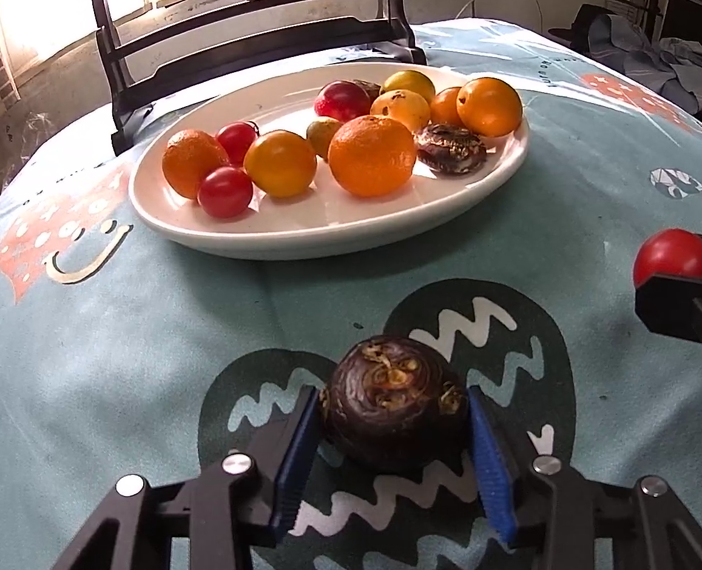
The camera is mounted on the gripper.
> What's the z-distance of the point at (x=552, y=403) from the camera?
11.7 cm.
> Depth difference? the point at (x=112, y=168) vs. the point at (x=331, y=286).
12.0 cm.
> Which one is less deep in the scene, the point at (x=329, y=396) or the point at (x=448, y=230)?
The point at (x=329, y=396).
